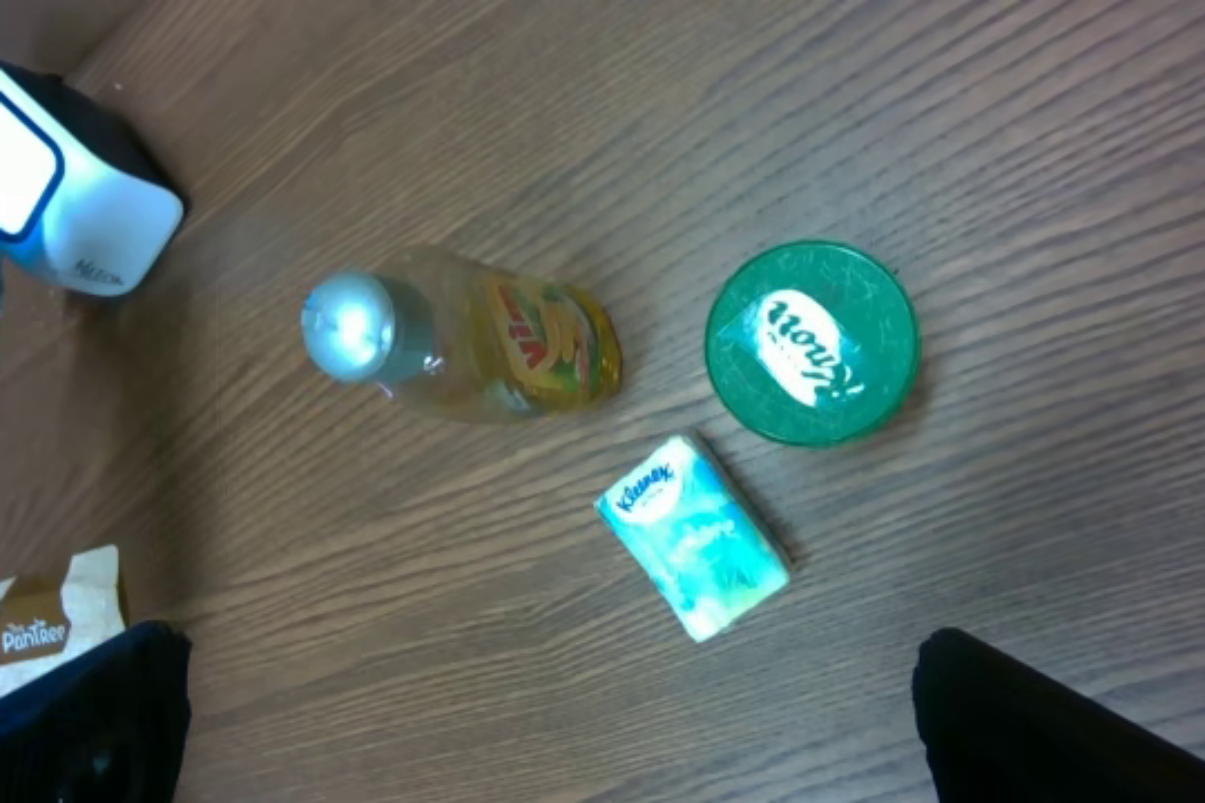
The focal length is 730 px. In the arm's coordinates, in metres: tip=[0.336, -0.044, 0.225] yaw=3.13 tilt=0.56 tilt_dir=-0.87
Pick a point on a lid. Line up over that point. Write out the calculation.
Lid: at (811, 331)
Going straight down, the gripper lands at: (781, 474)
Error right in the picture ≈ 0.017 m
Error up in the picture ≈ 0.054 m
Picture right, in the arm's axes = (cos(yaw), sin(yaw)) = (cos(3.13), sin(3.13)) = (-1.000, 0.012)
Picture up, in the arm's axes = (-sin(yaw), cos(yaw)) = (-0.012, -1.000)
Move = error right · picture right + error up · picture up = 0.017 · (-1.000, 0.012) + 0.054 · (-0.012, -1.000) = (-0.018, -0.054) m
Target = tip + move = (0.336, -0.044) + (-0.018, -0.054) = (0.318, -0.098) m
Distance to move = √((-0.018)² + (-0.054)²) = 0.057 m
Lined up before moving (within 0.02 m)? 0.057 ≥ 0.02, so no
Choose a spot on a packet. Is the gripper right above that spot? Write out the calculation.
Packet: at (681, 520)
Going straight down, the gripper lands at: (781, 474)
Error right in the picture ≈ -0.037 m
Error up in the picture ≈ -0.017 m
Picture right, in the arm's axes = (cos(yaw), sin(yaw)) = (cos(3.13), sin(3.13)) = (-1.000, 0.012)
Picture up, in the arm's axes = (-sin(yaw), cos(yaw)) = (-0.012, -1.000)
Move = error right · picture right + error up · picture up = -0.037 · (-1.000, 0.012) + (-0.017) · (-0.012, -1.000) = (0.037, 0.017) m
Target = tip + move = (0.336, -0.044) + (0.037, 0.017) = (0.373, -0.027) m
Distance to move = √(0.037² + 0.017²) = 0.041 m
Lined up (within 0.02 m)? 0.041 ≥ 0.02, so no
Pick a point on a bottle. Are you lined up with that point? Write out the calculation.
Bottle: at (483, 344)
Going straight down, the gripper lands at: (781, 474)
Error right in the picture ≈ -0.079 m
Error up in the picture ≈ 0.050 m
Picture right, in the arm's axes = (cos(yaw), sin(yaw)) = (cos(3.13), sin(3.13)) = (-1.000, 0.012)
Picture up, in the arm's axes = (-sin(yaw), cos(yaw)) = (-0.012, -1.000)
Move = error right · picture right + error up · picture up = -0.079 · (-1.000, 0.012) + 0.050 · (-0.012, -1.000) = (0.078, -0.051) m
Target = tip + move = (0.336, -0.044) + (0.078, -0.051) = (0.414, -0.095) m
Distance to move = √(0.078² + (-0.051)²) = 0.093 m
Lined up (within 0.02 m)? 0.093 ≥ 0.02, so no
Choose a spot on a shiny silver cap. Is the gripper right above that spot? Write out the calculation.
Shiny silver cap: at (369, 342)
Going straight down, the gripper lands at: (781, 474)
Error right in the picture ≈ -0.091 m
Error up in the picture ≈ 0.049 m
Picture right, in the arm's axes = (cos(yaw), sin(yaw)) = (cos(3.13), sin(3.13)) = (-1.000, 0.012)
Picture up, in the arm's axes = (-sin(yaw), cos(yaw)) = (-0.012, -1.000)
Move = error right · picture right + error up · picture up = -0.091 · (-1.000, 0.012) + 0.049 · (-0.012, -1.000) = (0.090, -0.050) m
Target = tip + move = (0.336, -0.044) + (0.090, -0.050) = (0.426, -0.094) m
Distance to move = √(0.090² + (-0.050)²) = 0.103 m
Lined up (within 0.02 m)? 0.103 ≥ 0.02, so no
